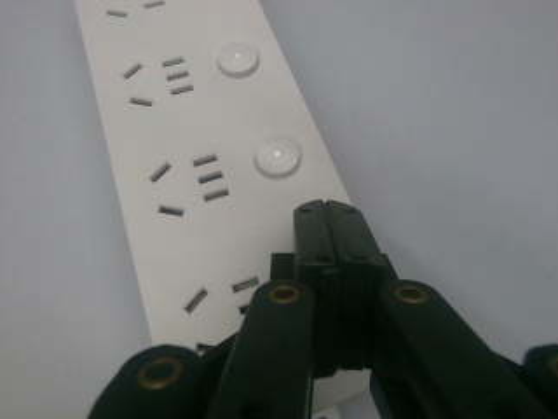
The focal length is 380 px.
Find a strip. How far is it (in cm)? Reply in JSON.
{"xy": [176, 131], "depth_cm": 12.3}
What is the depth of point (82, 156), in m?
0.154
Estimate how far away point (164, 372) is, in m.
0.056
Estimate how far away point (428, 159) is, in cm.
16.0
